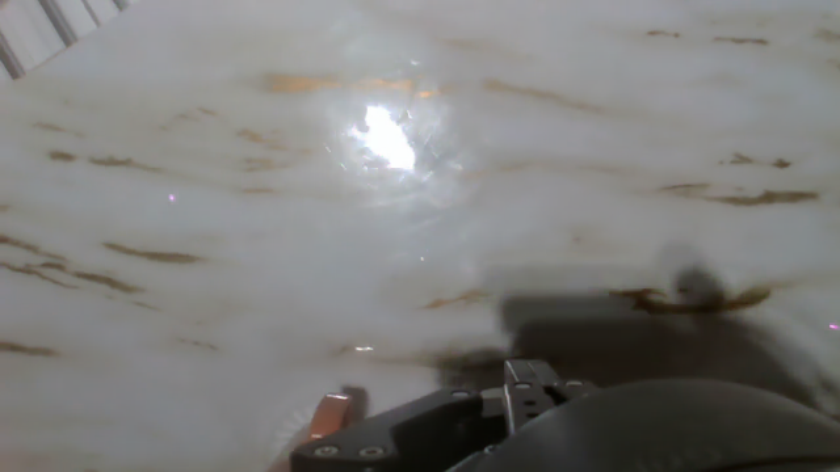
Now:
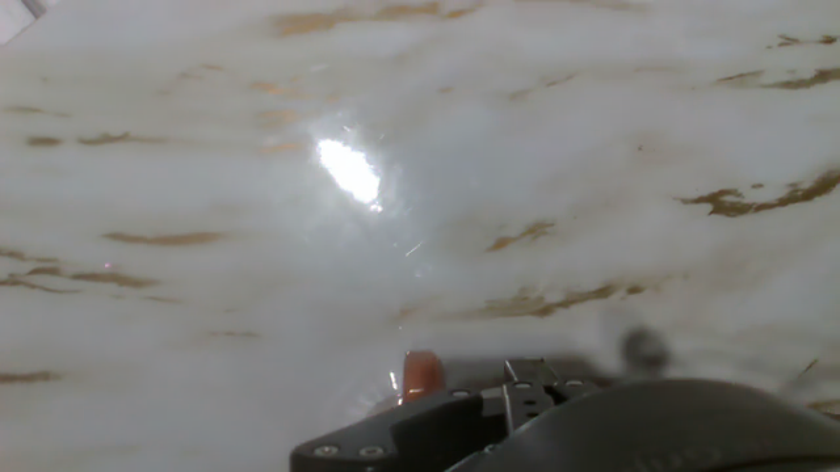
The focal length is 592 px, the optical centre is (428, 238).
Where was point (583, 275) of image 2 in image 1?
[508, 341]
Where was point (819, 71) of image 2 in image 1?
[769, 188]
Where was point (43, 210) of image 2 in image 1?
[56, 215]
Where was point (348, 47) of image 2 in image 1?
[330, 109]
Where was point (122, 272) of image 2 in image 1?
[115, 277]
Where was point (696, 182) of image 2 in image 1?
[627, 275]
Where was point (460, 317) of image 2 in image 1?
[393, 360]
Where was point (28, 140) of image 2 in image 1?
[48, 154]
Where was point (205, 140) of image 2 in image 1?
[195, 175]
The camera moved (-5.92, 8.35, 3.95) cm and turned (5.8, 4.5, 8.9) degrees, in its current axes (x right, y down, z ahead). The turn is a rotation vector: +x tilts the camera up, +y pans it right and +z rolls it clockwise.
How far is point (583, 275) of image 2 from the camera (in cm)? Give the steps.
In image 1: (508, 341)
Lens distortion: small
Without the rotation = (508, 341) rotated by (-5.8, -4.5, -8.9) degrees = (482, 392)
Parallax in y = 392 - 275 = 117 px
Pixels from centre = 392 - 238 = 154 px
Depth = (focal length × move down - pixels from centre × move ahead) / parallax = (592 × 8.35 - 154 × 3.95) / 117 = (4943.2 - 608.3) / 117 = 4334.9 / 117 = 37.1 cm
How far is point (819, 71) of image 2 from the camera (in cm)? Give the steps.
In image 1: (769, 188)
Lens distortion: small
Without the rotation = (769, 188) rotated by (-5.8, -4.5, -8.9) degrees = (701, 202)
Parallax in y = 202 - 71 = 131 px
Pixels from centre = 202 - 238 = -36 px
Depth = (focal length × move down - pixels from centre × move ahead) / parallax = (592 × 8.35 - (-36) × 3.95) / 131 = (4943.2 - (-142.2)) / 131 = 5085.4 / 131 = 38.8 cm
